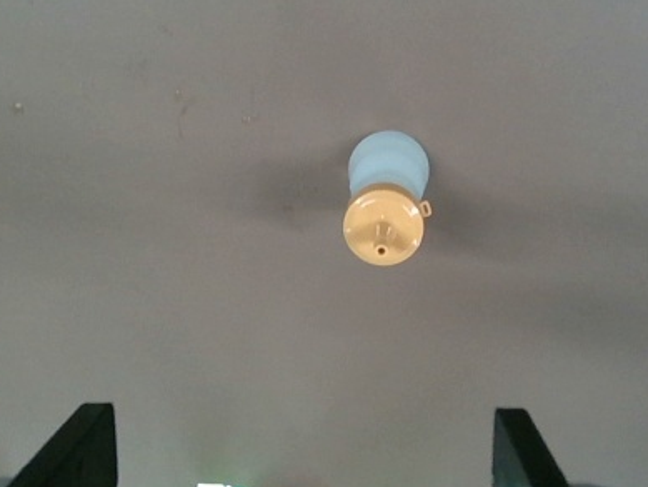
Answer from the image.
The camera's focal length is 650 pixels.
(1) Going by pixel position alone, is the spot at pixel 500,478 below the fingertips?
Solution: yes
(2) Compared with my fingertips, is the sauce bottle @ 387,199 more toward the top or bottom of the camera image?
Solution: top
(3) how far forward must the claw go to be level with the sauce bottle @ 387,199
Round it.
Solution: about 26 centimetres
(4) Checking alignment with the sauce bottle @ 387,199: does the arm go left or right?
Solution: right
